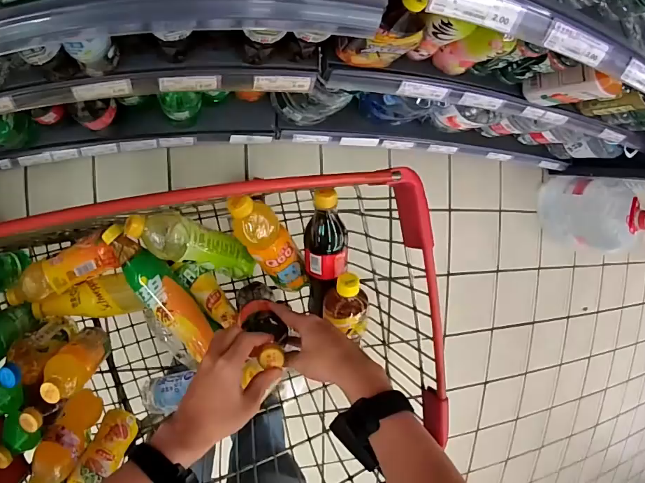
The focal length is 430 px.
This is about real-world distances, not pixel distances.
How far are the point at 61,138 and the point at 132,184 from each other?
236mm

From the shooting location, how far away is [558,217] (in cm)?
129.9

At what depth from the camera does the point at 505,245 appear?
4.598 feet

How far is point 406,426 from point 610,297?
1.767 meters

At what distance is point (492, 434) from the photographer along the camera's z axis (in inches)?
59.18

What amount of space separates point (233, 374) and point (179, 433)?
82 mm

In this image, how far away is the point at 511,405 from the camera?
1.502m

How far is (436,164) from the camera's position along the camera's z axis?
4.129ft

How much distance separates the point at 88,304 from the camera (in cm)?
57.7

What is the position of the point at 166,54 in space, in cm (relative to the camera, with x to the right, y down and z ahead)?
(-22.3, -28.2, 56.7)

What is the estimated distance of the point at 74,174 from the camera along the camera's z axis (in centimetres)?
103.0

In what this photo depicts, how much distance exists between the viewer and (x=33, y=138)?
2.827 ft

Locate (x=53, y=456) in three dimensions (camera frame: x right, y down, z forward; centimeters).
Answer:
(-37.0, 28.5, 45.4)

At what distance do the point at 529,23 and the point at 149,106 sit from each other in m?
0.758

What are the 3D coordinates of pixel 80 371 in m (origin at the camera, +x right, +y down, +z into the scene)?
(-0.326, 0.168, 0.497)

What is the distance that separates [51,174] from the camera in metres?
1.024
